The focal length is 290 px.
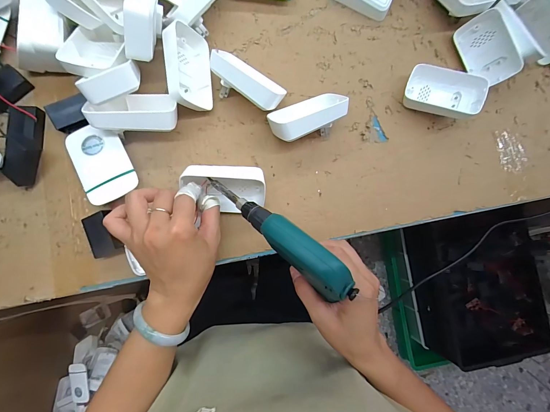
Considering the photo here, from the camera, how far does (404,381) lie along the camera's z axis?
1.054ft

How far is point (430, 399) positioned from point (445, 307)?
0.662 metres

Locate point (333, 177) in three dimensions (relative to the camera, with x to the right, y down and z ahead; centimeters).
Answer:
(7.8, -3.9, 38.4)

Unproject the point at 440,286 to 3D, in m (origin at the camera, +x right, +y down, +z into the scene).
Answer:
(0.519, 0.252, 0.898)

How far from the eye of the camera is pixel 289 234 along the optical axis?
254 millimetres

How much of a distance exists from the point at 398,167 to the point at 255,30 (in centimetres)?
27.5

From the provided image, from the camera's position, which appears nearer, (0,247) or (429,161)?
(0,247)

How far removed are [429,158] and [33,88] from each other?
1.716 feet

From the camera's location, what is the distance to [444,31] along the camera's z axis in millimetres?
428

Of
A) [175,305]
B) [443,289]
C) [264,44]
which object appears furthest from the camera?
[443,289]

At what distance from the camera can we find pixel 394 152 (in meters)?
0.401

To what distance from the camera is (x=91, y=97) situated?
0.288 m

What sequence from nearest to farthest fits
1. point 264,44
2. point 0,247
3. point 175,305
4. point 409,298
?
1. point 175,305
2. point 0,247
3. point 264,44
4. point 409,298

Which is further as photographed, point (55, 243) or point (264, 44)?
point (264, 44)

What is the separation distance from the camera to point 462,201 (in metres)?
0.403

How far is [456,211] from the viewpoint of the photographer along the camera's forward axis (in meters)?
0.401

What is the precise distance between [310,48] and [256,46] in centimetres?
7.7

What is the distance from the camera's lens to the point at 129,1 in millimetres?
285

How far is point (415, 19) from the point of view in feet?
1.402

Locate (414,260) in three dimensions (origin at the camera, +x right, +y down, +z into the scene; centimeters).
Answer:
(49.4, 19.3, 101.2)

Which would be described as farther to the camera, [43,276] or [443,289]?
[443,289]

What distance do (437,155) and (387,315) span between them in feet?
3.003

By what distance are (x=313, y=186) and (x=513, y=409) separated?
1.519 metres
